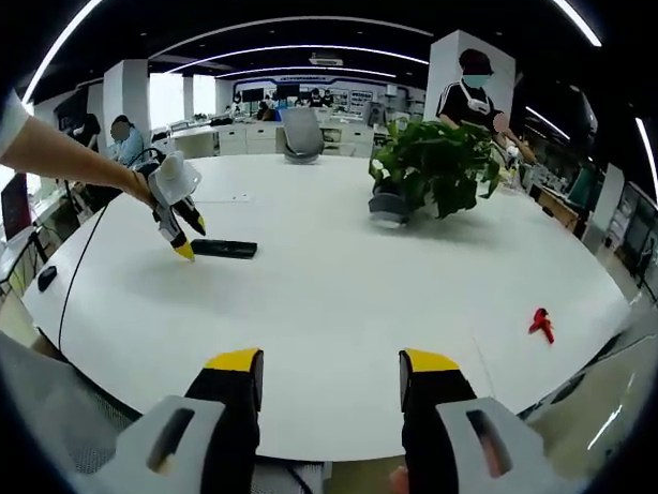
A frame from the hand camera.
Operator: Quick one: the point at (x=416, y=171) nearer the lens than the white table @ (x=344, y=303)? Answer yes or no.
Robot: No
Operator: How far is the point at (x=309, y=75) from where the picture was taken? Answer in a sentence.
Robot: From the viewpoint of this photo, the point at (x=309, y=75) is 464.7 cm away.
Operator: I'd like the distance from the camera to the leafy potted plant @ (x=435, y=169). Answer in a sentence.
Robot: Looking through the camera, the leafy potted plant @ (x=435, y=169) is about 46.9 cm away.
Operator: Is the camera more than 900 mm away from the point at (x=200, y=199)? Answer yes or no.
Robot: No
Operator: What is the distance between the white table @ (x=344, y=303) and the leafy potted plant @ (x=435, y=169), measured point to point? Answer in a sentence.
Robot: Taking depth into account, the white table @ (x=344, y=303) and the leafy potted plant @ (x=435, y=169) are 37.7 cm apart.
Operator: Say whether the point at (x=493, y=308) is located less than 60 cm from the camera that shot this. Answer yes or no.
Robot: Yes
